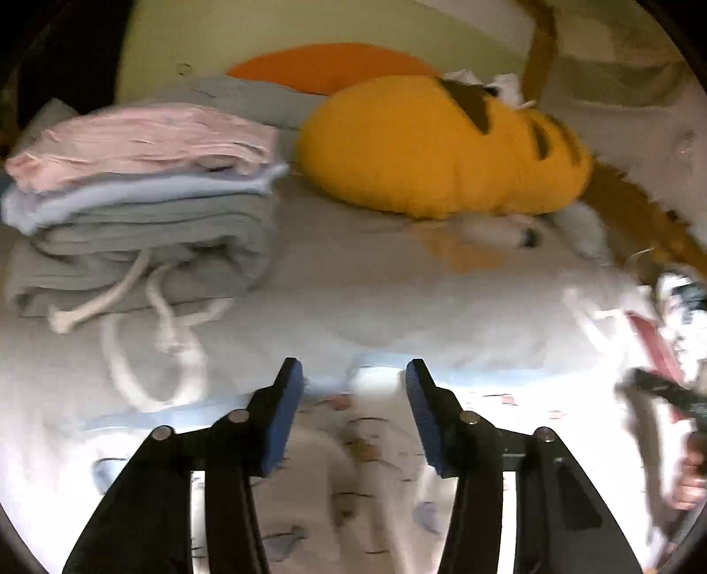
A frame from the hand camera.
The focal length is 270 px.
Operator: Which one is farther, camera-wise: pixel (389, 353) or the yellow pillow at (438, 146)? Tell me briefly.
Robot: The yellow pillow at (438, 146) lies farther out.
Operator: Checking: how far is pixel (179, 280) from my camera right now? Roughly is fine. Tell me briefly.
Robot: I'd say 184 millimeters.
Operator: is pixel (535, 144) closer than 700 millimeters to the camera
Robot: yes
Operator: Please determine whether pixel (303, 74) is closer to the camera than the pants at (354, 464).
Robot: no
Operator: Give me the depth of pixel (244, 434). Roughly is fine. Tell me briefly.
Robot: Around 67 millimeters.
